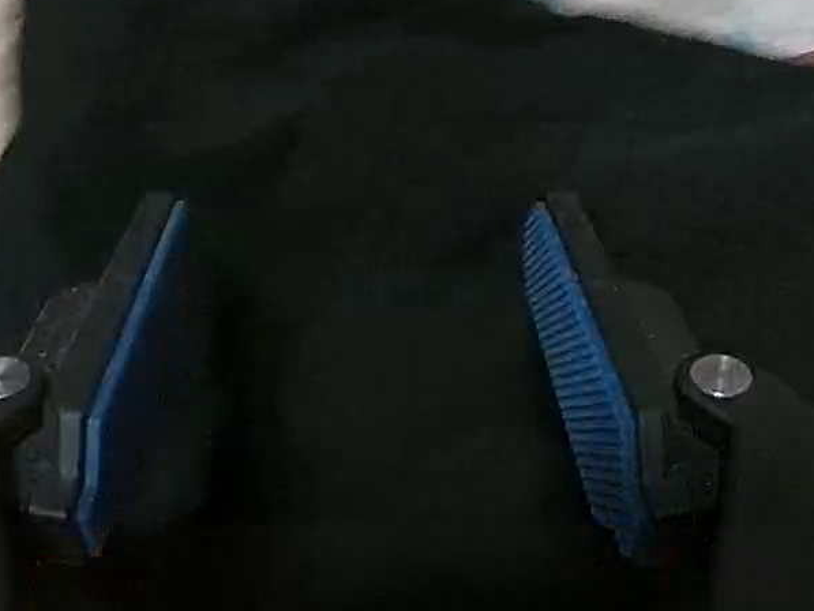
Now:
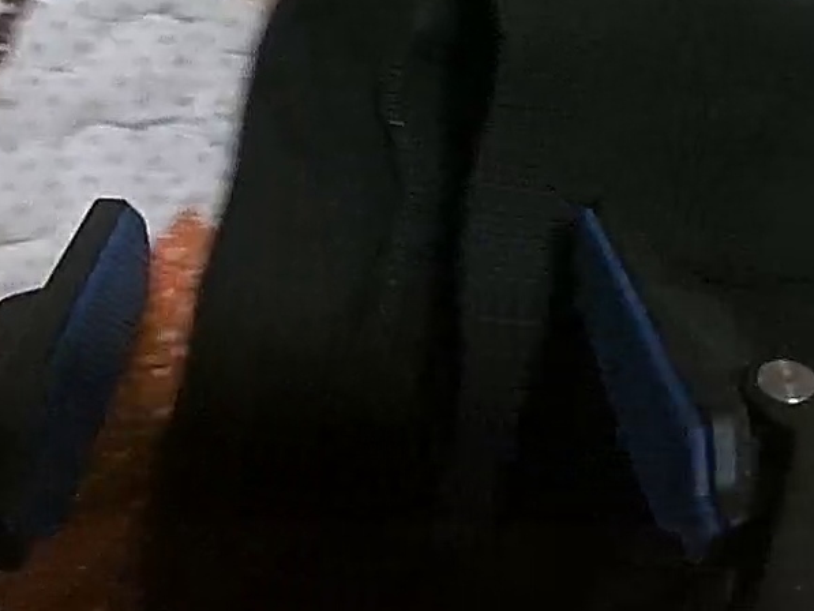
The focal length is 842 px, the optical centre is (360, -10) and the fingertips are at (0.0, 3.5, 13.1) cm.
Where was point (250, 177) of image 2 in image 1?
out of view
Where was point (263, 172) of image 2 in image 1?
[25, 286]
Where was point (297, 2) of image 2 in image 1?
[18, 153]
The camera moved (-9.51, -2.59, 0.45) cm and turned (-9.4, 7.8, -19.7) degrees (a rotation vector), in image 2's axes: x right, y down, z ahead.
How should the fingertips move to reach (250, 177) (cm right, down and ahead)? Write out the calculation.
Match in image 1: out of view, so can't triangulate
Depth by eye ≈ 14.3 cm
Right of the camera = (x - centre x) · depth / focal length = (250 - 360) · 14.3 / 842 = -1.9 cm
Down from the camera = (y - centre y) · depth / focal length = (177 - (-10)) · 14.3 / 842 = 3.2 cm
From the fingertips = (right, down, depth) - fingertips = (-1.9, 3.2, 14.3) - (0.0, 3.5, 13.1) = (-1.9, -0.3, 1.2) cm
Between the fingers? maybe
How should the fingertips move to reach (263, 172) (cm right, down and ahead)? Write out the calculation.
Match in image 1: (25, 286)
Lens distortion: too large to triangulate
Depth by eye ≈ 14.3 cm
Right of the camera = (x - centre x) · depth / focal length = (263 - 360) · 14.3 / 842 = -1.6 cm
Down from the camera = (y - centre y) · depth / focal length = (172 - (-10)) · 14.3 / 842 = 3.1 cm
From the fingertips = (right, down, depth) - fingertips = (-1.6, 3.1, 14.3) - (0.0, 3.5, 13.1) = (-1.6, -0.4, 1.2) cm
Between the fingers? maybe
